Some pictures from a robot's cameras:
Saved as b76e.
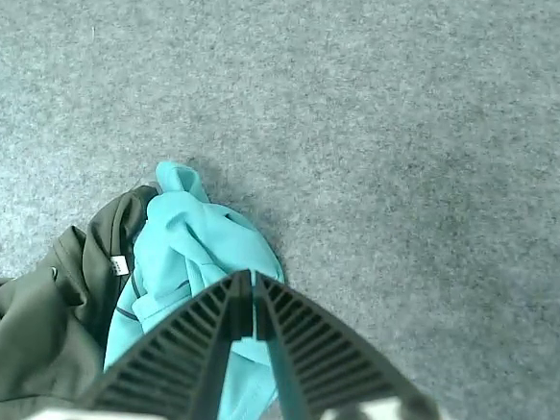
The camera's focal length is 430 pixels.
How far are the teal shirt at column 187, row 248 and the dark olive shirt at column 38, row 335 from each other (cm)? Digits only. 10.9
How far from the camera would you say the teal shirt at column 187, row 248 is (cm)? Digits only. 27.8
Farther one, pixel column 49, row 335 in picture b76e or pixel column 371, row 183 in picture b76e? pixel column 371, row 183 in picture b76e
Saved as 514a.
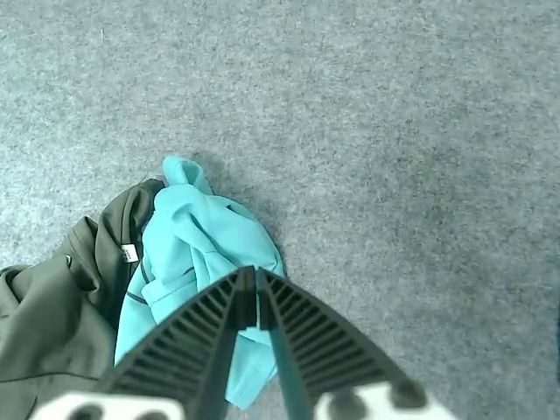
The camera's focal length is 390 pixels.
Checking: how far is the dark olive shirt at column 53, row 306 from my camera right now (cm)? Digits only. 27.1
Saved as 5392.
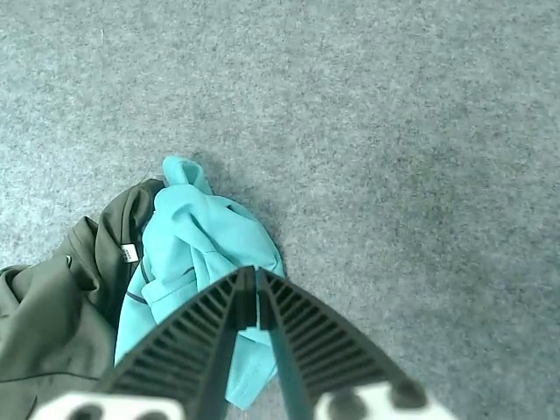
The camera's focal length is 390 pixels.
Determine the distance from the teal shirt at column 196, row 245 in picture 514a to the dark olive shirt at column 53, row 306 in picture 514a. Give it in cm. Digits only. 10.6
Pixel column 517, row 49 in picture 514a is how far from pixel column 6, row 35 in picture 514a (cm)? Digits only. 48.5
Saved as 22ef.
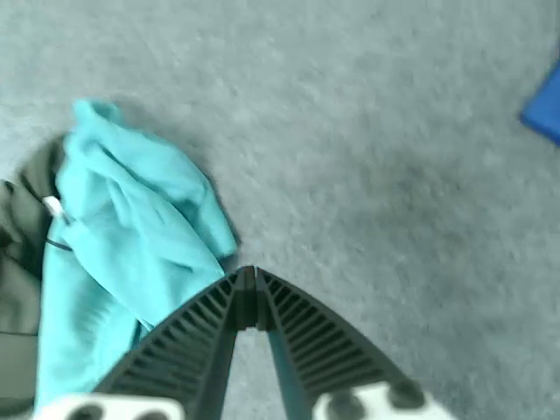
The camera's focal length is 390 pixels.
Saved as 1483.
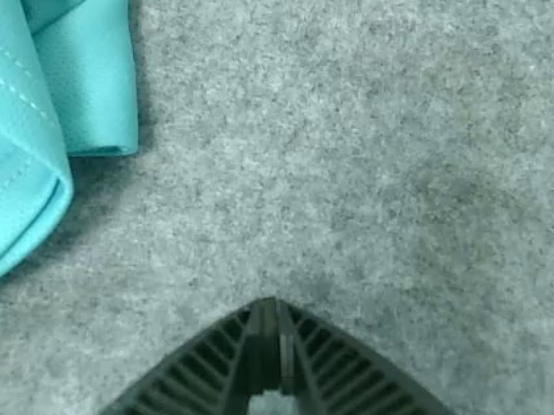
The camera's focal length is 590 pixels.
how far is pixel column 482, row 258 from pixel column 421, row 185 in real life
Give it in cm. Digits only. 2.7
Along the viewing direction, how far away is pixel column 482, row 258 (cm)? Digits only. 16.4
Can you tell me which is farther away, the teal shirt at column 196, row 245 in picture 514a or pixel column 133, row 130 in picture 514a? pixel column 133, row 130 in picture 514a
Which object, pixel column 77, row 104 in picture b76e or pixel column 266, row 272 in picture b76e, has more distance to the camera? pixel column 77, row 104 in picture b76e
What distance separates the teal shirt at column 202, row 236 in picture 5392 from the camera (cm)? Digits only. 27.4
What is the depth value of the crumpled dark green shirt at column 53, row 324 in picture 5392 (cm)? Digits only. 27.2
